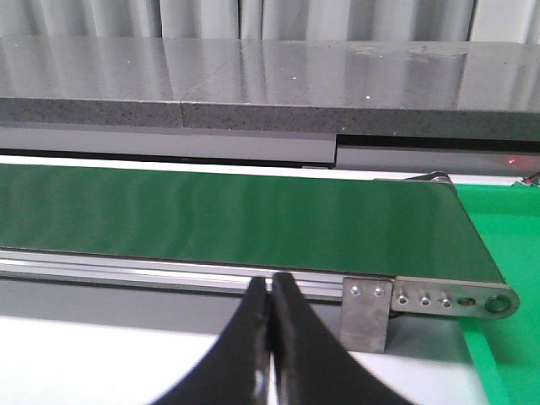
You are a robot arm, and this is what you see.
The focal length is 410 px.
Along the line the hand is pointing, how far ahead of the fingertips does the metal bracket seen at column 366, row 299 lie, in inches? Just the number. 6.1
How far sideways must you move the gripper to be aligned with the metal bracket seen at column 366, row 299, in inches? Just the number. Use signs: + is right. +2.6
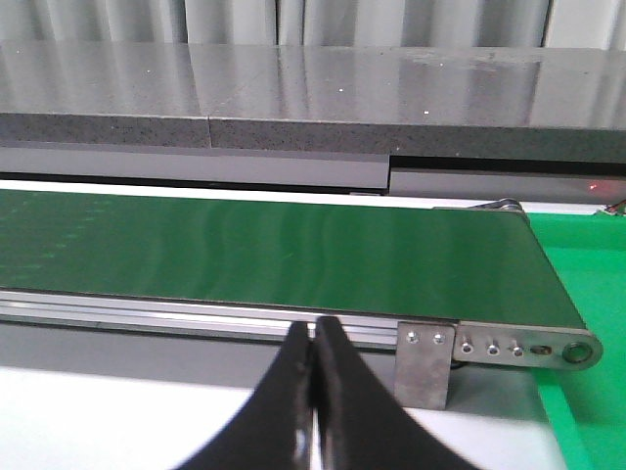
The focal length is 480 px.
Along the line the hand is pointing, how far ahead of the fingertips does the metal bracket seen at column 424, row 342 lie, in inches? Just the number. 6.0
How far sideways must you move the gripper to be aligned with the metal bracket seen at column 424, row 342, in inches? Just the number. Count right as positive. +2.6
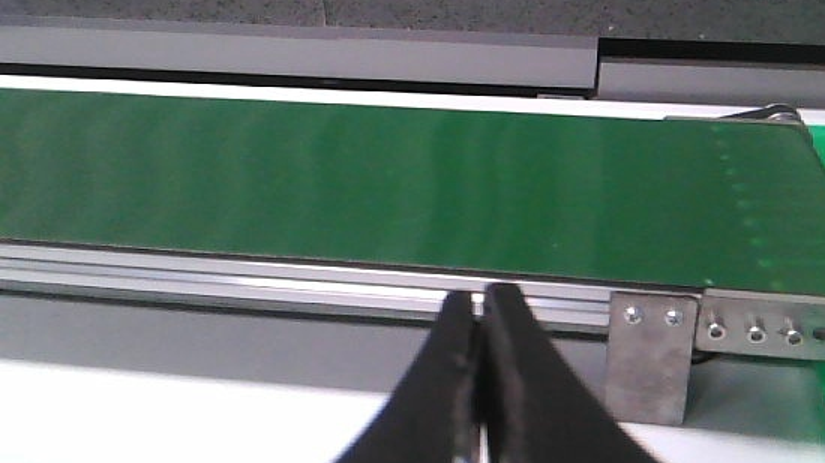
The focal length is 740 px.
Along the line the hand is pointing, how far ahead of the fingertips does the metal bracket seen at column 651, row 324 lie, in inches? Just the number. 6.1
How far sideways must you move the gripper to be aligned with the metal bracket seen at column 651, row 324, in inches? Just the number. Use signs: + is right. +2.6
